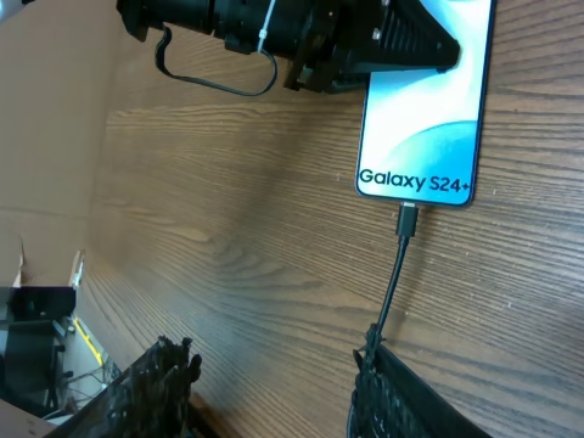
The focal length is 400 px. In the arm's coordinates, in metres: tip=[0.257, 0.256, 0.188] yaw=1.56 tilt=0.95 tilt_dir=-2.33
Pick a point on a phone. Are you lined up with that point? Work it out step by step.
Phone: at (417, 164)
Going straight down, the gripper lands at: (521, 314)
Offset right in the image ≈ -0.056 m
Offset up in the image ≈ 0.101 m
Image right, in the arm's axes = (cos(yaw), sin(yaw)) = (cos(1.56), sin(1.56)) = (0.011, 1.000)
Image up, in the arm's axes = (-sin(yaw), cos(yaw)) = (-1.000, 0.011)
Move = offset right × image right + offset up × image up = -0.056 × (0.011, 1.000) + 0.101 × (-1.000, 0.011) = (-0.102, -0.055) m
Goal = tip + move = (0.257, 0.256) + (-0.102, -0.055) = (0.155, 0.201) m
Length of the move = √((-0.102)² + (-0.055)²) = 0.116 m
Lined up (within 0.02 m)? 0.116 ≥ 0.02, so no
